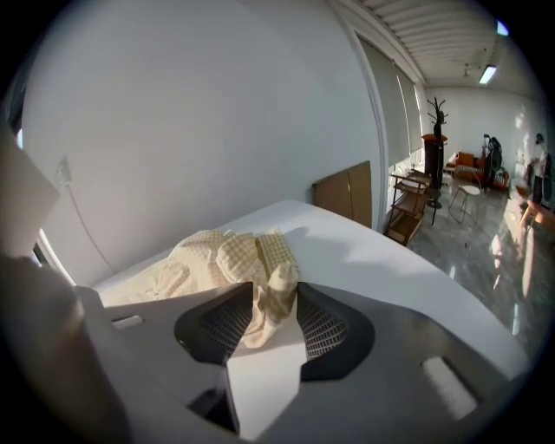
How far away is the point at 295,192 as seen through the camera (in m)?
0.624

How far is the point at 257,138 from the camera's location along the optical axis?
473mm

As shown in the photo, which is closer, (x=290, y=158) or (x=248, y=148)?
(x=248, y=148)

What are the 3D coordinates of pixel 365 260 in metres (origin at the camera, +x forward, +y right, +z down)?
(0.160, 0.126, 0.059)

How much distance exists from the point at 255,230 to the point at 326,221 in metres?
0.168

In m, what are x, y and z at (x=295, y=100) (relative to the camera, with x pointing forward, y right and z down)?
(0.479, 0.086, -0.553)

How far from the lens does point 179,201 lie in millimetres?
422

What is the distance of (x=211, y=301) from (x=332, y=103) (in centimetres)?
93.2

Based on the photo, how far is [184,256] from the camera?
16.7 centimetres

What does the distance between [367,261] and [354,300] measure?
0.119 m

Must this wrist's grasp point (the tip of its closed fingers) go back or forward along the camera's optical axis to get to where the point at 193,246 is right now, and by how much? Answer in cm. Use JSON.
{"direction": "forward", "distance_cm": 6.5}

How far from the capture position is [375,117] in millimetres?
758

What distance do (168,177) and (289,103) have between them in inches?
23.16

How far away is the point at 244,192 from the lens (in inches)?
20.45

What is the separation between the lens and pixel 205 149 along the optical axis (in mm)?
410

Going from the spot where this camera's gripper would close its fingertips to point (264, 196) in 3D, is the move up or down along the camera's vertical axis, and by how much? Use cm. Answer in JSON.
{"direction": "up", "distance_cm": 15.2}

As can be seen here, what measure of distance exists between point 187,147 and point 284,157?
39.3 centimetres

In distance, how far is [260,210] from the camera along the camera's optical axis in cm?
42.7

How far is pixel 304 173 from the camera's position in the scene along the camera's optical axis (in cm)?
61.6

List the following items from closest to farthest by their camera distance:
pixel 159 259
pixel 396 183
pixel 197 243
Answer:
1. pixel 197 243
2. pixel 159 259
3. pixel 396 183

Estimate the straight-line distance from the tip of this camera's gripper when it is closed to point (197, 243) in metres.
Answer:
0.134

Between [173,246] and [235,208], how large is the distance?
0.306m

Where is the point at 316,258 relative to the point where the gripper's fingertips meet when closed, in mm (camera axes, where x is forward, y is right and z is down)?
(83, 67, 8)

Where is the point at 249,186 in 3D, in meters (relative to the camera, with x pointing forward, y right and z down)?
(0.521, -0.112, -0.136)

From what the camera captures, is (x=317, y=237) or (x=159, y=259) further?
(x=159, y=259)

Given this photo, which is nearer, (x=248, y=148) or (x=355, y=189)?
(x=248, y=148)

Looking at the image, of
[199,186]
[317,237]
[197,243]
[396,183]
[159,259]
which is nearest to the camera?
[197,243]
